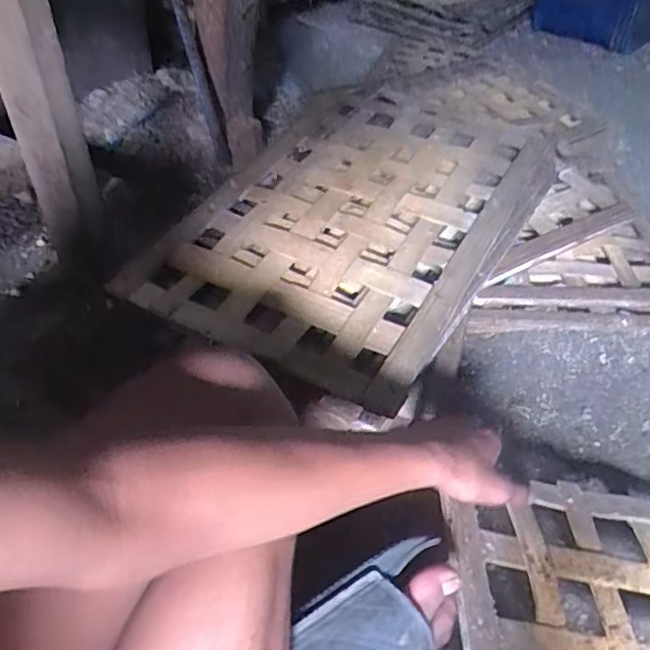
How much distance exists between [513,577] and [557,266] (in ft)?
1.470

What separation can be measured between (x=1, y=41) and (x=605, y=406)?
766mm

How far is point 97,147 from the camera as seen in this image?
3.271ft

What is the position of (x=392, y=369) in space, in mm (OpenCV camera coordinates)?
(65, 42, 573)

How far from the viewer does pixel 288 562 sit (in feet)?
1.326

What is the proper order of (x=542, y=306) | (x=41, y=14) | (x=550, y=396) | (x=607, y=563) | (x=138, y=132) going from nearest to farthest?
1. (x=607, y=563)
2. (x=41, y=14)
3. (x=550, y=396)
4. (x=542, y=306)
5. (x=138, y=132)

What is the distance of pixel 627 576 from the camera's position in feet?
1.702

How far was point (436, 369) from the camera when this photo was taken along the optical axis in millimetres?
660

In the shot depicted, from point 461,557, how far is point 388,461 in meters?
0.138

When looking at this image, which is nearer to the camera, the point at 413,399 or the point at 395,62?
the point at 413,399

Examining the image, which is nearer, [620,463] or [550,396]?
[620,463]

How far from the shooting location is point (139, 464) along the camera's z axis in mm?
292

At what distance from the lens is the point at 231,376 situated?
0.406 metres

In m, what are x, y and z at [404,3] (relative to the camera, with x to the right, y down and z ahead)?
(0.209, -0.849, 1.583)

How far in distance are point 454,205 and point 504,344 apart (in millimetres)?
192

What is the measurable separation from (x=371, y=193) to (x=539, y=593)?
493mm

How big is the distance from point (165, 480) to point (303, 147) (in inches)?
25.71

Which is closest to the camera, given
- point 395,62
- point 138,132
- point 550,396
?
point 550,396

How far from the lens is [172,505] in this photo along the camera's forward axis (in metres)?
0.298

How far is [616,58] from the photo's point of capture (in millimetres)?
1688

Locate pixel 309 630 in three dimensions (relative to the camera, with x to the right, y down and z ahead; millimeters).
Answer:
(-11, 212, 416)

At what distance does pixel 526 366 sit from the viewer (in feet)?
2.495

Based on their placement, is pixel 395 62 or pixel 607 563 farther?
pixel 395 62
